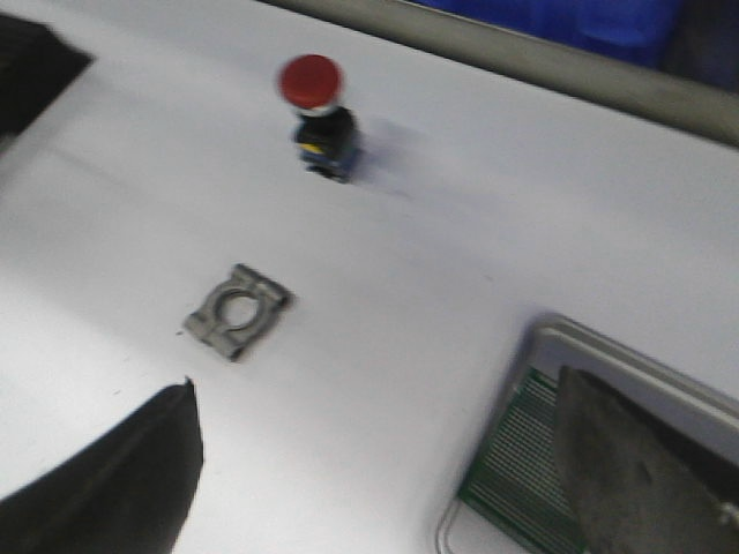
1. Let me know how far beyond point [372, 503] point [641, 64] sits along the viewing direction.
About 3.0in
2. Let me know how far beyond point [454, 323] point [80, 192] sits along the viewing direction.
About 2.8in
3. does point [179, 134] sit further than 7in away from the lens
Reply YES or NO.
YES
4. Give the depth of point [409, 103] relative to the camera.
About 16.3in
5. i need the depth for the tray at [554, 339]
About 12.6in
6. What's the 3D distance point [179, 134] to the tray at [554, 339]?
About 11.7in
